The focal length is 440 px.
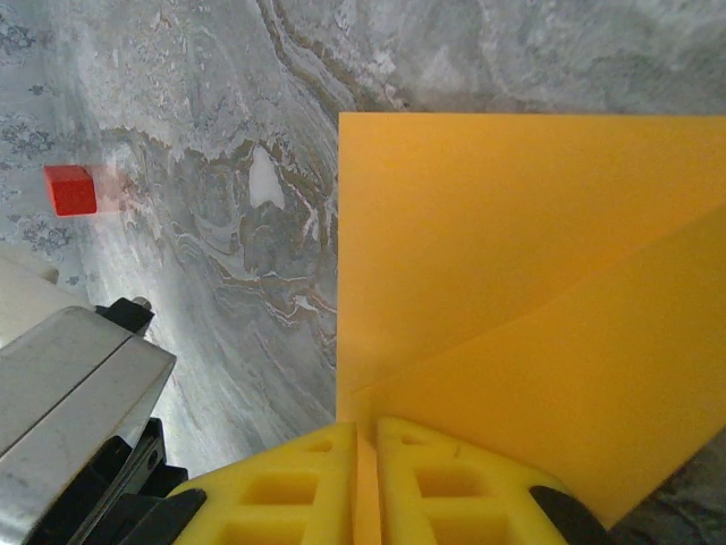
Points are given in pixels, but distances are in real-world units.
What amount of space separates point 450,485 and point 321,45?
90 mm

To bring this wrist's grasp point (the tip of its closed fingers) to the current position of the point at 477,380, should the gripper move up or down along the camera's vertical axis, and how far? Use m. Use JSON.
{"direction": "up", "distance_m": 0.017}

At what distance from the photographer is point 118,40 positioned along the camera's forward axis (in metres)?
0.230

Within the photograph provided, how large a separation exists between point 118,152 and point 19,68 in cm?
36.7

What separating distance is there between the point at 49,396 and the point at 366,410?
0.057 m

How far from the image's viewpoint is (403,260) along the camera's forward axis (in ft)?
0.273

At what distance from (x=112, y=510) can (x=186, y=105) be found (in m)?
0.136

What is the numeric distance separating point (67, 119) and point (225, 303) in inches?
15.42

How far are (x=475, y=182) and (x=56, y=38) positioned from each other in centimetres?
48.4

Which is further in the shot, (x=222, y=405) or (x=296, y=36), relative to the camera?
(x=222, y=405)

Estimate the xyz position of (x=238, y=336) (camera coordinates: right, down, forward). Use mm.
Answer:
(-47, 24, 165)

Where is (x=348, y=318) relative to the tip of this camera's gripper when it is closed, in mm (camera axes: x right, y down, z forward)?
(-5, -25, 5)

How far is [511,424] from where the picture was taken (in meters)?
0.070

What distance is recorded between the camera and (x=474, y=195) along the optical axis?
6.9 cm

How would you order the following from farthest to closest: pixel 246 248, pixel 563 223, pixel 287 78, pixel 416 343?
pixel 246 248 > pixel 287 78 > pixel 416 343 > pixel 563 223

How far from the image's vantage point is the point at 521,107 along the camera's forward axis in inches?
2.45

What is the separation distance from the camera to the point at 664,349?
5.2 centimetres

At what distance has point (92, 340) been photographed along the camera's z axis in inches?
3.14

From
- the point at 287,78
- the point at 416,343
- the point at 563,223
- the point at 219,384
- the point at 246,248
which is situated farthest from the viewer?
the point at 219,384

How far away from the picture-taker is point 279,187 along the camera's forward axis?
0.121m

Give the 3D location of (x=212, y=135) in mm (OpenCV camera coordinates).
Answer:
(-52, -47, 152)

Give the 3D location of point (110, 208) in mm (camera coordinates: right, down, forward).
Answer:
(-190, -48, 329)

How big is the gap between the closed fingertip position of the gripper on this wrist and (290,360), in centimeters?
4.7

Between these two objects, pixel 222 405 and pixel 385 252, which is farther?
pixel 222 405

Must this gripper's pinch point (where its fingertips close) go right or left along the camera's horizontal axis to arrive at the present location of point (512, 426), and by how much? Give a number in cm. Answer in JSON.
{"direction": "right", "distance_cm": 2.2}

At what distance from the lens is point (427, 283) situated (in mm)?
79

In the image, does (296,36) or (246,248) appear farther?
(246,248)
